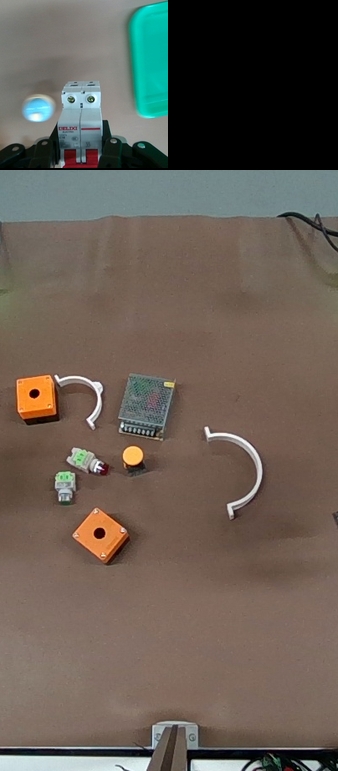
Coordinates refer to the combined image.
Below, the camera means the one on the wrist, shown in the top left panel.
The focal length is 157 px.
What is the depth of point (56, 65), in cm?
33.7
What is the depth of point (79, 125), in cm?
12.9
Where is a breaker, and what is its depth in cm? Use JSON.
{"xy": [81, 119], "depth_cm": 13.3}
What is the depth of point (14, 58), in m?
0.322
